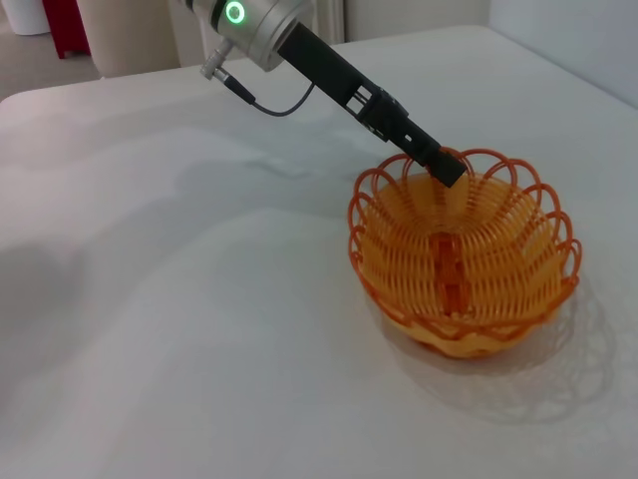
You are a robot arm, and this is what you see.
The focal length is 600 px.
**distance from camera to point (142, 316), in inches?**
approx. 14.5 inches

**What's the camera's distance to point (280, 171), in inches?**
approx. 19.9 inches

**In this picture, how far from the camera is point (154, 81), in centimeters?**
approx. 68.9 centimeters

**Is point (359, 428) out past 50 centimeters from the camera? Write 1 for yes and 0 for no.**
0

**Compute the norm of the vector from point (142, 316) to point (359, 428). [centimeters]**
approx. 15.4 centimeters

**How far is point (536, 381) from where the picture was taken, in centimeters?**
approx. 31.0 centimeters

